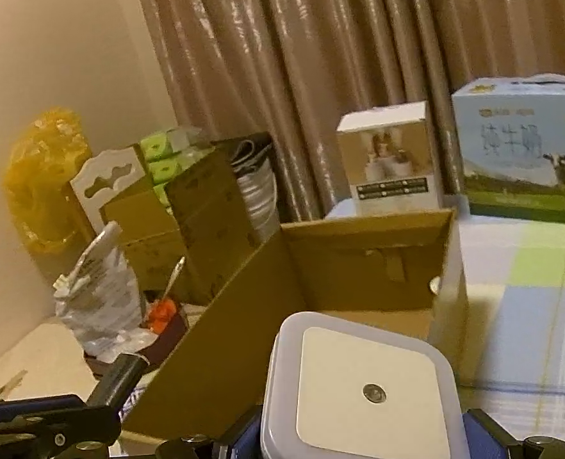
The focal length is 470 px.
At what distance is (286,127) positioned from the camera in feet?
5.92

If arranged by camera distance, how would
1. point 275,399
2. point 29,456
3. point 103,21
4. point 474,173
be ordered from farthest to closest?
point 103,21
point 474,173
point 29,456
point 275,399

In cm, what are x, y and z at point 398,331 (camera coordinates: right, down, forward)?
(13.3, 11.7, 53.0)

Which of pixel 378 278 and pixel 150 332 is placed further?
pixel 150 332

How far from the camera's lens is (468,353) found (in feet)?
1.52

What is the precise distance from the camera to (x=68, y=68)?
1.76 metres

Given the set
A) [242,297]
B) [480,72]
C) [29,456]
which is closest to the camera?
[29,456]

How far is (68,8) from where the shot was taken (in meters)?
1.73

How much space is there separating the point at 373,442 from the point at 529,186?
2.143 ft

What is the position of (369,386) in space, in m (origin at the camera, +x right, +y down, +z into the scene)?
(0.022, 0.040, 0.116)

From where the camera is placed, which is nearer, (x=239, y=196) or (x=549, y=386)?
(x=549, y=386)

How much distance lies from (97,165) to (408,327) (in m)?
1.36

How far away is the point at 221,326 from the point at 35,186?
1311 millimetres

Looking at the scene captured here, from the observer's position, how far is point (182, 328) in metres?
1.22

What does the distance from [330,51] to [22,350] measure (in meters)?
1.53

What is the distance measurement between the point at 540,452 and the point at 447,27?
5.211 feet

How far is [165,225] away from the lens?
1325 mm

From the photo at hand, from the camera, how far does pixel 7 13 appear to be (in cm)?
149.0

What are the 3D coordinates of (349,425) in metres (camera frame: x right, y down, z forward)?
(0.015, 0.045, 0.104)

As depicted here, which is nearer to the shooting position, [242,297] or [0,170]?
[242,297]

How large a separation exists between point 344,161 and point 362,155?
0.102ft

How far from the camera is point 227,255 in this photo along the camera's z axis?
1.52 metres

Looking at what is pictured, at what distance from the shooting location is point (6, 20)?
4.896ft
